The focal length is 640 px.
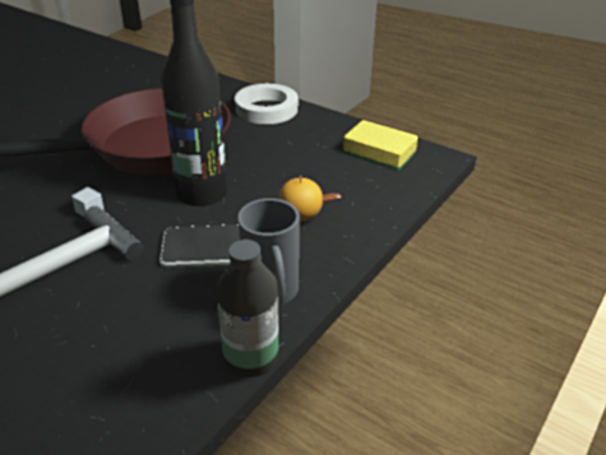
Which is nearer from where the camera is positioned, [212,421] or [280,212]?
[212,421]

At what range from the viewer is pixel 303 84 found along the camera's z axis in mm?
2555

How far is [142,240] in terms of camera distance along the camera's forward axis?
0.86 metres

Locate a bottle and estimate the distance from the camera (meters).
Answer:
(193, 108), 0.825 meters

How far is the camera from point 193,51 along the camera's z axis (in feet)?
2.62

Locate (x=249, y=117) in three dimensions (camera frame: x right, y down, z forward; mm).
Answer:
(-95, -195, 1121)

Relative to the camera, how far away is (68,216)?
900 millimetres

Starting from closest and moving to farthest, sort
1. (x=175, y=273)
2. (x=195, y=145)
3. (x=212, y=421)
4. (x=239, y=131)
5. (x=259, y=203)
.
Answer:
(x=212, y=421) → (x=259, y=203) → (x=175, y=273) → (x=195, y=145) → (x=239, y=131)

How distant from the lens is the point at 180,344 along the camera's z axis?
2.338ft

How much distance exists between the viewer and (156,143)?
1055 mm

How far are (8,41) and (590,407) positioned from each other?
4.792 ft

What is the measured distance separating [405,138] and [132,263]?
1.547ft

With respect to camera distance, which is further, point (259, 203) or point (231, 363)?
point (259, 203)

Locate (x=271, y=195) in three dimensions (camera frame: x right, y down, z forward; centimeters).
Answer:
(-4.8, -4.8, 94.5)

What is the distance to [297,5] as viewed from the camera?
234.8 centimetres

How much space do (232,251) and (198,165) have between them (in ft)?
0.99

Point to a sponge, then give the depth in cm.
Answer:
[380, 145], 99.7 cm

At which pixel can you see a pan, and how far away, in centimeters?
(111,133), 108.0 centimeters

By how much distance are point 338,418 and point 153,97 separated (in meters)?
0.95

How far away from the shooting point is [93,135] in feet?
3.38
